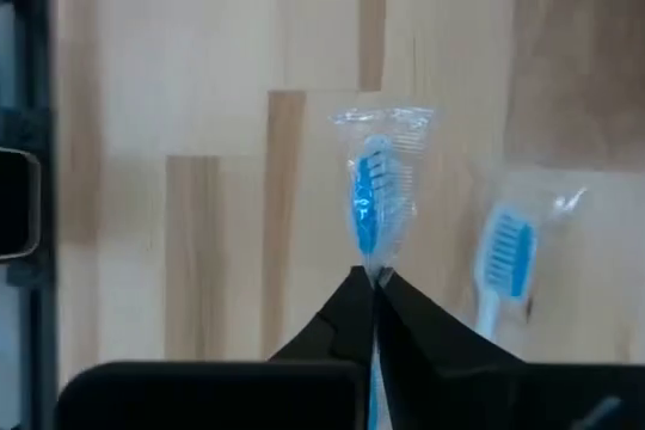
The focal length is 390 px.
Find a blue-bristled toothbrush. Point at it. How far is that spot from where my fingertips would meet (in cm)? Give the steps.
Where the fingertips would meet: pixel (373, 282), depth ≈ 10.9 cm
Blue-bristled toothbrush: pixel (504, 268), depth ≈ 13.6 cm
Ahead = object depth - fingertip depth = 13.6 - 10.9 = 2.7 cm
Right of the fingertips ≈ 4.9 cm
Down from the fingertips ≈ 0.0 cm
Straight-line distance = √(ahead² + right² + down²) = √(2.7² + 4.9² + 0.0²) = 5.6 cm
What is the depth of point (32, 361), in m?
0.179
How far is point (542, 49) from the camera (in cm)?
13.0
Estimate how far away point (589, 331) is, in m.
0.134
